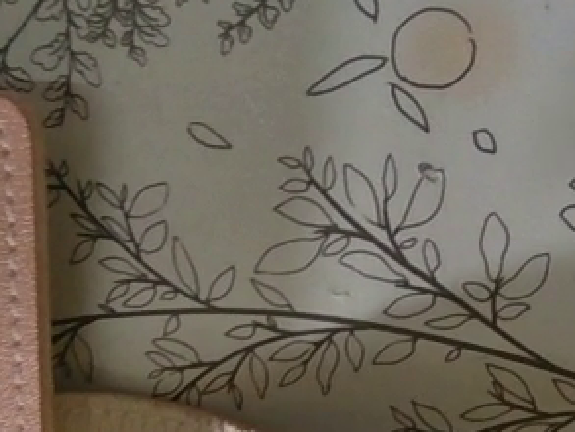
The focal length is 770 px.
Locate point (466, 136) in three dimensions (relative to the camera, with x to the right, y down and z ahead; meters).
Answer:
(0.020, -0.009, 0.091)

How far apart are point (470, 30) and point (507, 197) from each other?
1.9 cm

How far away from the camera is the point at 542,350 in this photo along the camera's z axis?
0.308ft

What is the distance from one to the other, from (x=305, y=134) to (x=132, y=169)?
23mm

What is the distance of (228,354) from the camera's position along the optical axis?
10.1cm

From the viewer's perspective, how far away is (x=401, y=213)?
9.4cm

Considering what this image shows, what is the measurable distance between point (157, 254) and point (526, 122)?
0.047m

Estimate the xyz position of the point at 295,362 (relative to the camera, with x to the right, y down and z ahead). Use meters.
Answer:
(0.001, 0.019, 0.100)

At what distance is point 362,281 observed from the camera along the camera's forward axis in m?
0.096

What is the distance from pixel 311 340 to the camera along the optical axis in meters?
0.099

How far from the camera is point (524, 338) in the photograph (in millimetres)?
94

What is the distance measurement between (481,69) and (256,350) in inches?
1.72

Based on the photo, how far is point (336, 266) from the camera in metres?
0.096

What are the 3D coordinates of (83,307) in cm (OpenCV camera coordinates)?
(-2.8, 1.3, 10.3)

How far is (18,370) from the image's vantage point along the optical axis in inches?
3.79

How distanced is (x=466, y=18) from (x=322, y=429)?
0.175ft

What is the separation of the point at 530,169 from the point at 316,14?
0.030 meters

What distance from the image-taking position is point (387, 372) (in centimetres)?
9.8
